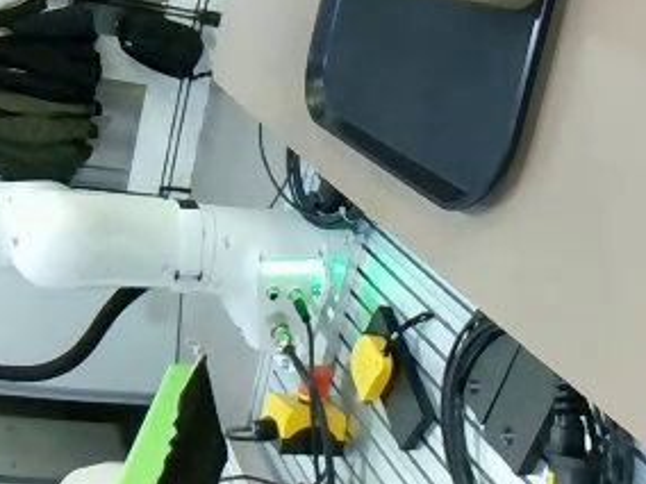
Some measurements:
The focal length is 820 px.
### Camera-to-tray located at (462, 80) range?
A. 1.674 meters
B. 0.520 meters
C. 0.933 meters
B

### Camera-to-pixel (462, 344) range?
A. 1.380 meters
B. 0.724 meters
B

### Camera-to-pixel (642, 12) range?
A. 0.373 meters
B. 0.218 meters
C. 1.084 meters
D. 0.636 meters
A

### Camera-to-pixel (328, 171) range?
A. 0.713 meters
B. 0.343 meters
A

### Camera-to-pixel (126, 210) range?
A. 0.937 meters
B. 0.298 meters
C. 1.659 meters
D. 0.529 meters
A

